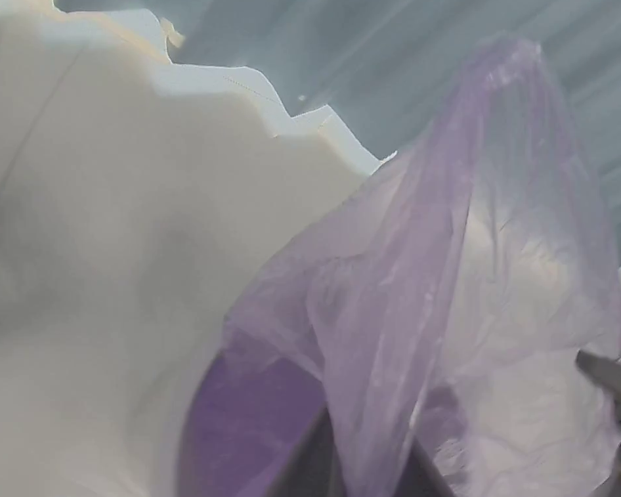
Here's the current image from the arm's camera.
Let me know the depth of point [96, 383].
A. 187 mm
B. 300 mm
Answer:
B. 300 mm
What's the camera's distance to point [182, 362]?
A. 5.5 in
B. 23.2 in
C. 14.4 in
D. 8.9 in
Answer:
C. 14.4 in
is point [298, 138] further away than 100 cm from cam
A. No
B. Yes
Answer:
A. No
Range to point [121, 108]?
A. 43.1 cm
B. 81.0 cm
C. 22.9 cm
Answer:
A. 43.1 cm
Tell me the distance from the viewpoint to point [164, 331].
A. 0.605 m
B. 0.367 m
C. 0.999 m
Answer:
B. 0.367 m
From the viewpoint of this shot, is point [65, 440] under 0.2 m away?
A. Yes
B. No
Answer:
B. No
